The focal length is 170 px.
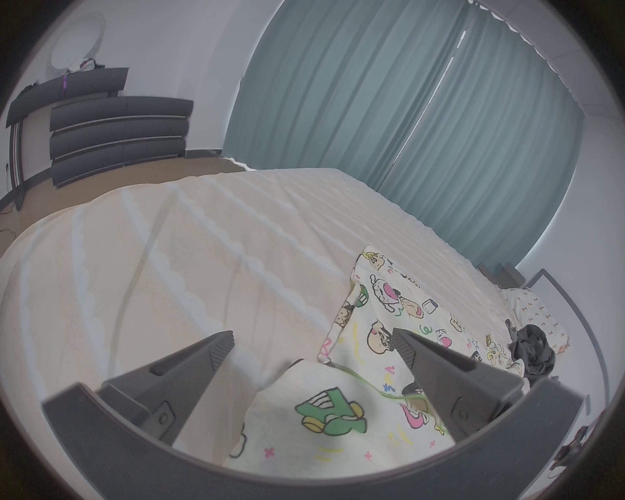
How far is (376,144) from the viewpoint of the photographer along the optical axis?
3.699 ft

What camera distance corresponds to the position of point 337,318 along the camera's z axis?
163 millimetres

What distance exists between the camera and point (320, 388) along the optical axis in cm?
9.9

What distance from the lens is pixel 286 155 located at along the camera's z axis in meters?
1.45

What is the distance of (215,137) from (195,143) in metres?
0.24

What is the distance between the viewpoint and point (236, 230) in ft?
0.67

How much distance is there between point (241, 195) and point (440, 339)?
399 mm

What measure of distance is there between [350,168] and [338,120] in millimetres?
411

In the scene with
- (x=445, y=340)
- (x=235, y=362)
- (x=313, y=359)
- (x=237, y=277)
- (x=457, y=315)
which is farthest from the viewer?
(x=457, y=315)

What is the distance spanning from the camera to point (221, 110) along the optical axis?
125.0cm

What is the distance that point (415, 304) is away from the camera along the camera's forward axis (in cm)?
23.7

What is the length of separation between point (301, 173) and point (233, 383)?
0.62m

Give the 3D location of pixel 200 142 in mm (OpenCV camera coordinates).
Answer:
(-1113, -1069, 1317)

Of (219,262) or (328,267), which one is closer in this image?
(219,262)

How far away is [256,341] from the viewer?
0.12 meters

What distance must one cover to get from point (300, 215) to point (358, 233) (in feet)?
0.45

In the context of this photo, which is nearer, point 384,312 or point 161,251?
point 161,251

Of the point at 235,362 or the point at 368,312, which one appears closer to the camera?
the point at 235,362

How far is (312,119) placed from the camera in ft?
4.00

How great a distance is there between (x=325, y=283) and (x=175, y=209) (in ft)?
0.70

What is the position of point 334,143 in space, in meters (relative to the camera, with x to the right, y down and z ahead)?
(0.192, -0.875, 1.246)

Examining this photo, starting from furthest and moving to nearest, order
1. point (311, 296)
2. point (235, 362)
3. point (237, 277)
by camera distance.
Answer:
1. point (311, 296)
2. point (237, 277)
3. point (235, 362)

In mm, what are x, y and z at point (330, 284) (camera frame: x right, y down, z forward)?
(22, 42, 199)
